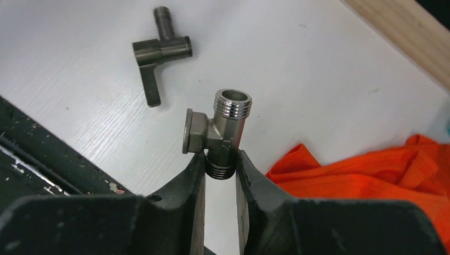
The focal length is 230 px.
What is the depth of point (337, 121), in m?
0.314
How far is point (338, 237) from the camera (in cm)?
3.0
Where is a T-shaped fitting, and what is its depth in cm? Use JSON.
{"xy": [213, 134], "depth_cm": 12.3}
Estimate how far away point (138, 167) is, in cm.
27.9
